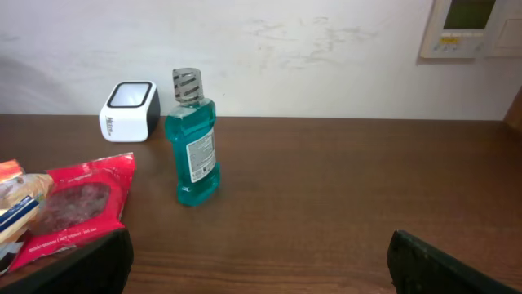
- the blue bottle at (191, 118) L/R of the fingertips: Left.
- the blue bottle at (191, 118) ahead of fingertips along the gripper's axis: 8.4 inches.
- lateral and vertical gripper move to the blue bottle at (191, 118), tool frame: Left by 3.1 inches / down by 1.0 inches.
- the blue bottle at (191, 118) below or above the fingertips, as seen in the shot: Above.
